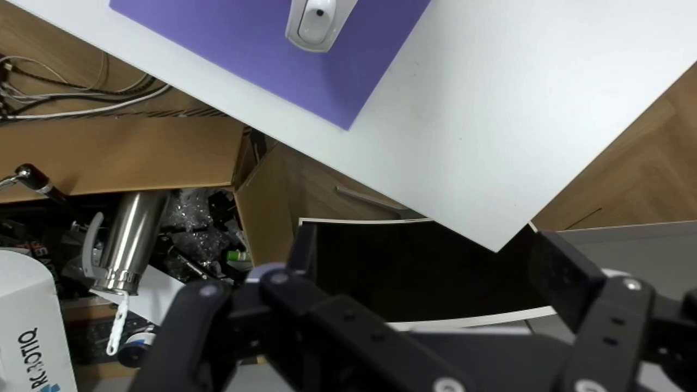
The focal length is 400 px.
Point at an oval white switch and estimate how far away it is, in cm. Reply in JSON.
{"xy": [318, 28], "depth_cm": 24.0}
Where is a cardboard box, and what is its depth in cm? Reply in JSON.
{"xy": [35, 355], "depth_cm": 79.1}
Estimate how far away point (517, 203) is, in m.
0.53
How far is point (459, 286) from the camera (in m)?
1.09
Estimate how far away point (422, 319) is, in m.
1.01
